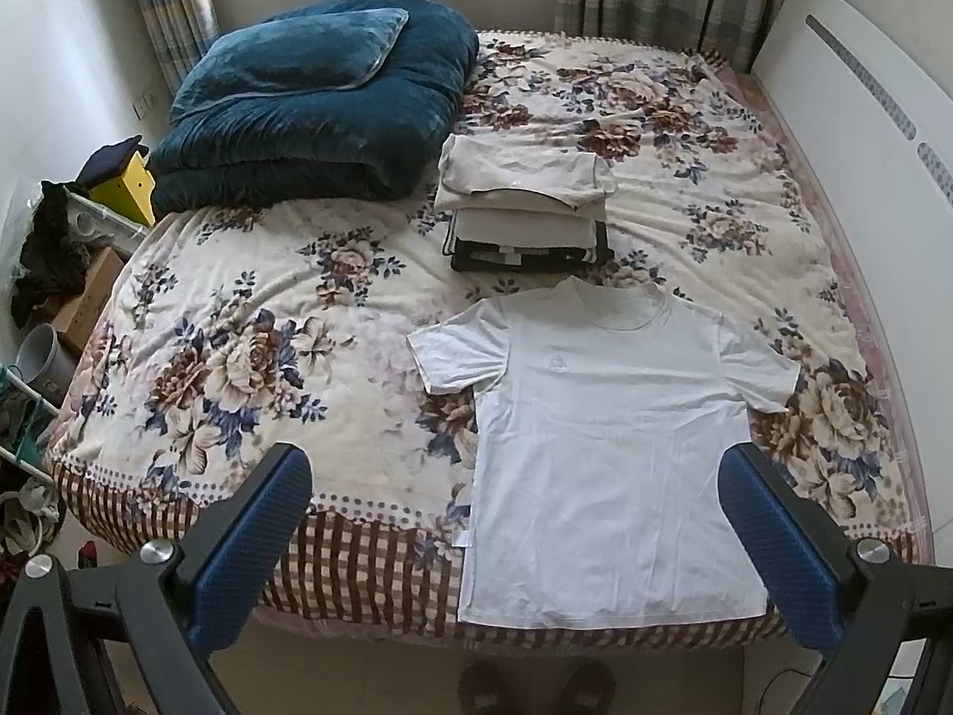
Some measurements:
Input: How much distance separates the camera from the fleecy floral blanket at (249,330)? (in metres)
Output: Approx. 0.853 metres
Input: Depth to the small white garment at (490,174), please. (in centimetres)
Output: Approx. 86.1 centimetres
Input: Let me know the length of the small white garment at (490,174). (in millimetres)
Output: Approx. 338 millimetres
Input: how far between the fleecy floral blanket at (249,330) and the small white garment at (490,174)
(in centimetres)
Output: Approx. 54.6 centimetres
